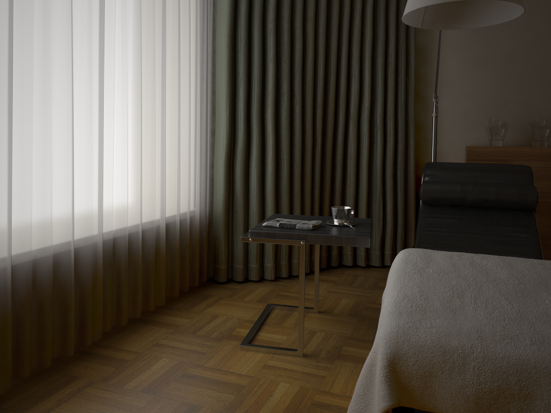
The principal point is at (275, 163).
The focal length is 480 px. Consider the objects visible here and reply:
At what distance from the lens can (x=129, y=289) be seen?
2.28 m

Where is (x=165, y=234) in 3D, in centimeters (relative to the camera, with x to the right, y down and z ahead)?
(-57, 37, 248)

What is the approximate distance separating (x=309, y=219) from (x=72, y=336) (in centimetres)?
117

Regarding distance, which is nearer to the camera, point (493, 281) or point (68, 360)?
point (493, 281)

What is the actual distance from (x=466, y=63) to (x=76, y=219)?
2.95 m

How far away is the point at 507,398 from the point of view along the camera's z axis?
1209mm

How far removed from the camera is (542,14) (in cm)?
338

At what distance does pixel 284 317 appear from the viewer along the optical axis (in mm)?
2445

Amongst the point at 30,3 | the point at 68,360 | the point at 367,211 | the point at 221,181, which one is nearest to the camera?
the point at 30,3

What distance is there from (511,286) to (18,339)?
168 centimetres

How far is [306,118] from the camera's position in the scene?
10.4ft

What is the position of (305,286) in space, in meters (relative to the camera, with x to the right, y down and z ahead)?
(0.19, 0.77, 2.97)

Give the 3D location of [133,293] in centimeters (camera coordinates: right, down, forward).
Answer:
(-68, 63, 229)

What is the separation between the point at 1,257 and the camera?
158cm

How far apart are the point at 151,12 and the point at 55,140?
2.82 ft

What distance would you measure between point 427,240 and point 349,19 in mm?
1647

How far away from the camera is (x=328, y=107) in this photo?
10.7 ft

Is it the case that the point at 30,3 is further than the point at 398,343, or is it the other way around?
the point at 30,3

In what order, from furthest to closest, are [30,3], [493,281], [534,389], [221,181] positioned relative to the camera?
[221,181], [30,3], [493,281], [534,389]

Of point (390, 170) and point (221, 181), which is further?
point (390, 170)

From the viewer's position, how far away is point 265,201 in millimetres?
3051

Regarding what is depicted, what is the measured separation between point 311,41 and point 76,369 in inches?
90.2

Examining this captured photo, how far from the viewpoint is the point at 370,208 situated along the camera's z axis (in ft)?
11.3
